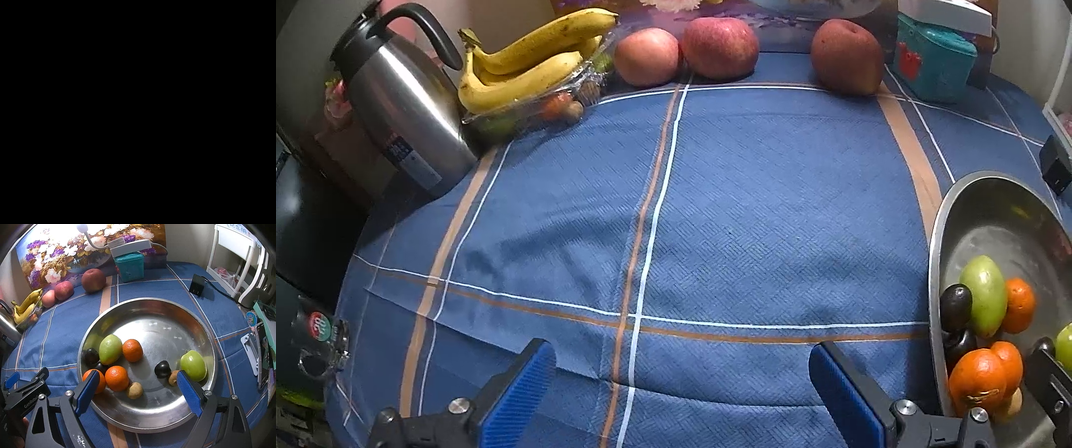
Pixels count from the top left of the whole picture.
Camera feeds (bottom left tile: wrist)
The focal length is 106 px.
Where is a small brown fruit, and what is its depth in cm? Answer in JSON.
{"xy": [135, 390], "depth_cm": 14.1}
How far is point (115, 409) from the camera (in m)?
0.137
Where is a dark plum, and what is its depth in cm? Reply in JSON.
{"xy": [162, 369], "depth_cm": 15.1}
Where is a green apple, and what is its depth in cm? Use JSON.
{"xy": [193, 365], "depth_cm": 13.5}
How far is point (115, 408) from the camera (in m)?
0.138
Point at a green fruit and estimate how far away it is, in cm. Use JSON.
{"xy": [110, 349], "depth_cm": 15.9}
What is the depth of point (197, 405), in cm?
6.2
